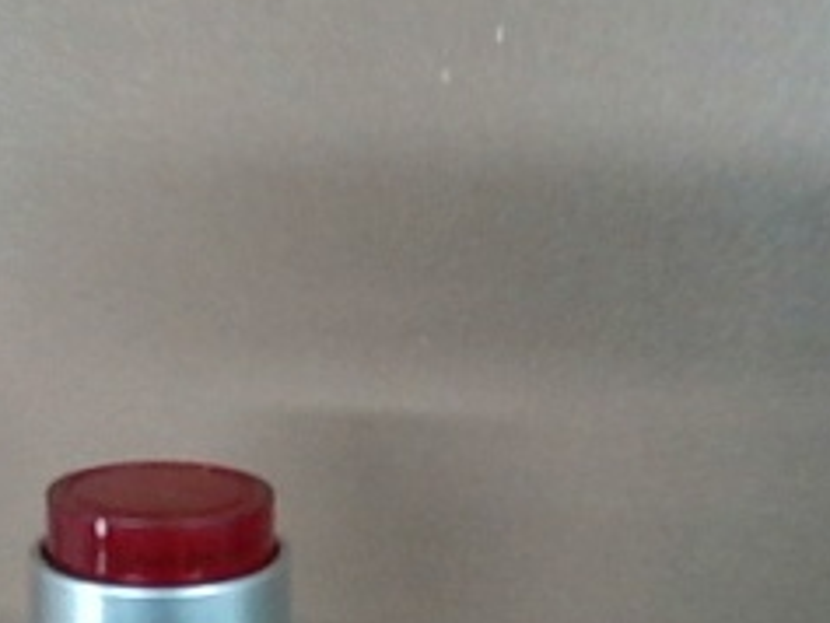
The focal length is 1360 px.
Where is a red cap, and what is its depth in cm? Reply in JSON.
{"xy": [131, 523], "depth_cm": 13.0}
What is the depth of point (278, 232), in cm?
20.5
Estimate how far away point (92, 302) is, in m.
0.207
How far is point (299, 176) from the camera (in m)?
0.203
